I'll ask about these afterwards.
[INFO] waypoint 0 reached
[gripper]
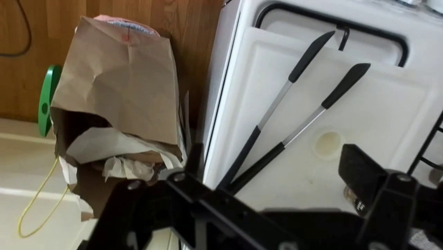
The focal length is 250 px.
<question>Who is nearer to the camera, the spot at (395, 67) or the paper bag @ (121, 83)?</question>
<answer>the spot at (395, 67)</answer>
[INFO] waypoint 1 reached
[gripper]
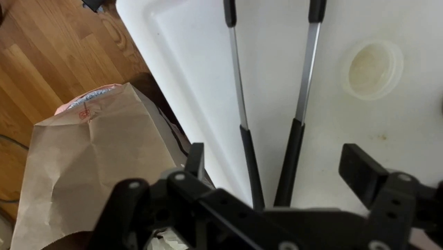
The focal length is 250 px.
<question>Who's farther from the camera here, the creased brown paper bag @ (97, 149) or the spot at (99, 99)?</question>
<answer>the spot at (99, 99)</answer>
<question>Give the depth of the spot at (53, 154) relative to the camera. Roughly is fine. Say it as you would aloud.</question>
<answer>forty-three centimetres</answer>
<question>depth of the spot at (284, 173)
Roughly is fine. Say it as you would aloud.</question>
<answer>twenty-two centimetres</answer>
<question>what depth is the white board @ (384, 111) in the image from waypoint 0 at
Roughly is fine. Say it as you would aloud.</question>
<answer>thirty-six centimetres</answer>
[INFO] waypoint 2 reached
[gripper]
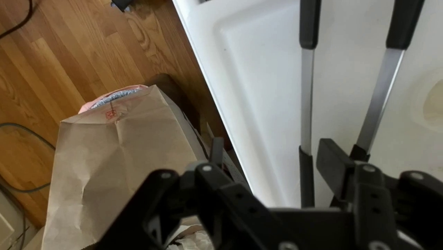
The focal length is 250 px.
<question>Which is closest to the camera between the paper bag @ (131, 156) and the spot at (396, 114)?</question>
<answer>the spot at (396, 114)</answer>
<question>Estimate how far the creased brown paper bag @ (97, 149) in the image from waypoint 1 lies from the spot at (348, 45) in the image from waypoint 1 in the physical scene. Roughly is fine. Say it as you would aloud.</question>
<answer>thirty-nine centimetres</answer>
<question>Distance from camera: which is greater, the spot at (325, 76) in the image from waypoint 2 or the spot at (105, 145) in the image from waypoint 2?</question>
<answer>the spot at (105, 145) in the image from waypoint 2</answer>
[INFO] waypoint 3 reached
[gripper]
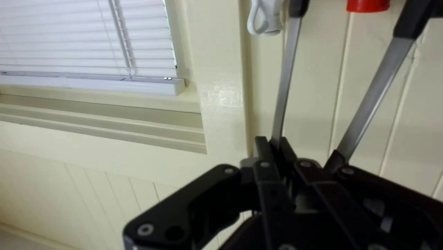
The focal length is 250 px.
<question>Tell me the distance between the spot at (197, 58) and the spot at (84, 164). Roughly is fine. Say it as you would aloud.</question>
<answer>fifty centimetres</answer>
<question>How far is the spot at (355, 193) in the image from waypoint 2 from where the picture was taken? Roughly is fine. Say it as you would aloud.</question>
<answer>ten centimetres</answer>
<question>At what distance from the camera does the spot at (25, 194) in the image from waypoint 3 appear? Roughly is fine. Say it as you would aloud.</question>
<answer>one hundred one centimetres</answer>
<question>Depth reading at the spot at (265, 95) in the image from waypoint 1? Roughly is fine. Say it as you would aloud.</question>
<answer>twenty-one centimetres</answer>
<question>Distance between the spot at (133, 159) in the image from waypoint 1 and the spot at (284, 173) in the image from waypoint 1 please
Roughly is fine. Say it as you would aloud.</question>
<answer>twenty-eight centimetres</answer>
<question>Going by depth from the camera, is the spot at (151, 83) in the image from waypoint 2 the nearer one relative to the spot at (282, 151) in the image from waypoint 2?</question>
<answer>no</answer>
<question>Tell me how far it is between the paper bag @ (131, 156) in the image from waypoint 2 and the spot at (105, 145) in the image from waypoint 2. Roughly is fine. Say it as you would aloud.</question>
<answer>six centimetres</answer>
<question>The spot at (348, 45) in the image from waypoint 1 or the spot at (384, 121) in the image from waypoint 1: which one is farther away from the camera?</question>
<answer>the spot at (384, 121) in the image from waypoint 1</answer>
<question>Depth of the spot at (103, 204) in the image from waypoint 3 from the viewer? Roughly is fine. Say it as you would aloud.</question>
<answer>eighty-two centimetres</answer>
